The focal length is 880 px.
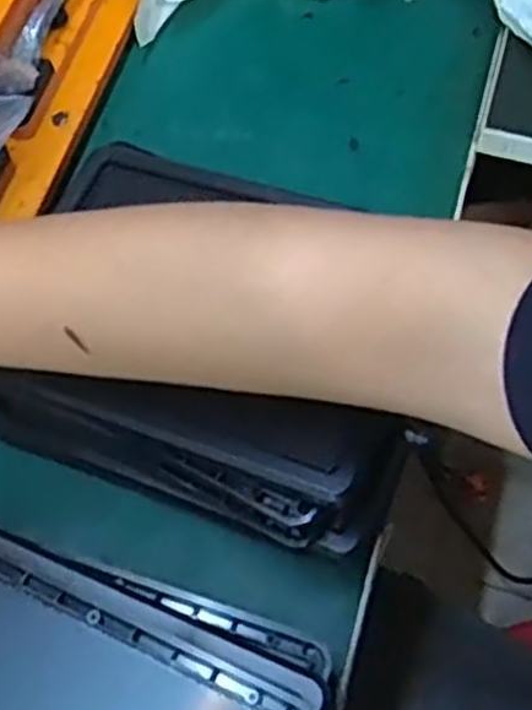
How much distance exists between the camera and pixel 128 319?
0.813 ft

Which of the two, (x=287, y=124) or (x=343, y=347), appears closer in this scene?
(x=343, y=347)

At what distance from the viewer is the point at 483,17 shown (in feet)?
1.65

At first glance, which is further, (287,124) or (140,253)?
(287,124)

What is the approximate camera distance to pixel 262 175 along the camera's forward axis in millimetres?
454

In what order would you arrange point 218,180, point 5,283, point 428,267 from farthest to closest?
point 218,180
point 5,283
point 428,267

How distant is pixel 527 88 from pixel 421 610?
33.9 centimetres

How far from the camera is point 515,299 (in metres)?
0.22

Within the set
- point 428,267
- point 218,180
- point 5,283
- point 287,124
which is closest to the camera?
point 428,267

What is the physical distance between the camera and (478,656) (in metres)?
0.56

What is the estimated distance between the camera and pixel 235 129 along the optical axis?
0.47m

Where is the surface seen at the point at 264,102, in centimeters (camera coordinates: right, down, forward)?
(-0.1, -14.4, 48.7)

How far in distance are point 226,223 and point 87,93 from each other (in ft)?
0.87

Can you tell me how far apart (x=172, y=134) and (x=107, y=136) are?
3.7 cm

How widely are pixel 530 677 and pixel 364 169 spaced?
1.017 feet

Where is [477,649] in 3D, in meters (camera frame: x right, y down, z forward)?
(0.129, 0.177, 0.564)

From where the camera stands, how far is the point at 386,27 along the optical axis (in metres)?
0.51

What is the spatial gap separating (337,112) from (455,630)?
33.2cm

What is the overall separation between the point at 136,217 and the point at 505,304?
0.11 metres

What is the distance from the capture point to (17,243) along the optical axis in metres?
0.26

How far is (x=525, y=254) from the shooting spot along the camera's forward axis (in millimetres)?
224

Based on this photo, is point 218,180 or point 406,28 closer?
point 218,180

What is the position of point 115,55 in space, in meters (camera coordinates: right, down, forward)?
(-0.084, -0.166, 0.474)
